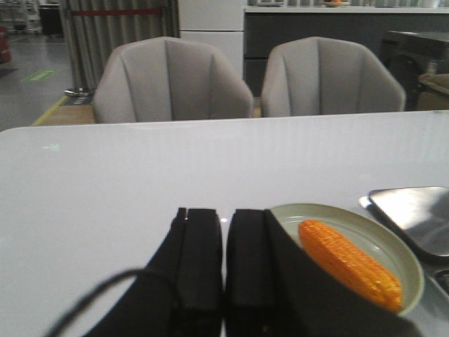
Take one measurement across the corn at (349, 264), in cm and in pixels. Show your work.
Actual size ≈ 13.2 cm
Edges: (298, 226), (400, 303)
Apparent size = √((400 - 298)² + (303 - 226)²) = 128 px
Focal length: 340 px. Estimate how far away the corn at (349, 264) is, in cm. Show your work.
Depth = focal length × actual size / apparent size = 340 × 13.2 / 128 = 35.1 cm
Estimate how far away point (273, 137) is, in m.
0.803
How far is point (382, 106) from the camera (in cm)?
116.5
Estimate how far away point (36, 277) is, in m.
0.396
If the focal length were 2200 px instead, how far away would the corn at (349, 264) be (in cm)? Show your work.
Depth = focal length × actual size / apparent size = 2200 × 13.2 / 128 = 226.9 cm
